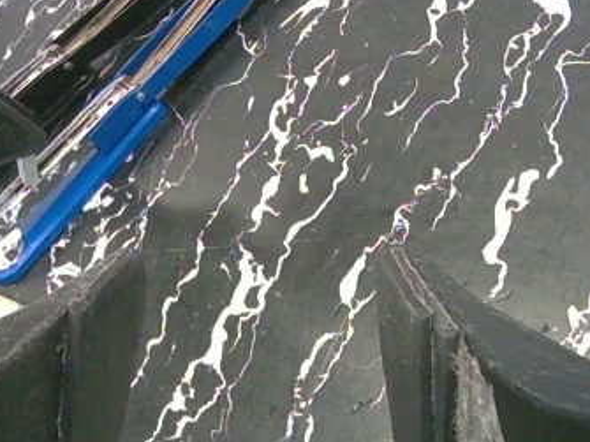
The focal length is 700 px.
The spot at pixel [342, 228] is at a depth of 366 millimetres.
For the spot at pixel [168, 187] versus the spot at pixel [444, 187], closer to the camera is the spot at pixel [444, 187].
The spot at pixel [525, 347] has a depth from the camera of 89 millimetres.
Seen from the camera, the spot at pixel [478, 203] lies at a depth of 345 millimetres.
Of the spot at pixel [539, 363] and the spot at pixel [134, 25], nearest the camera position is the spot at pixel [539, 363].
Going straight from the spot at pixel [539, 363] to the spot at pixel [478, 203] covers 271 millimetres.
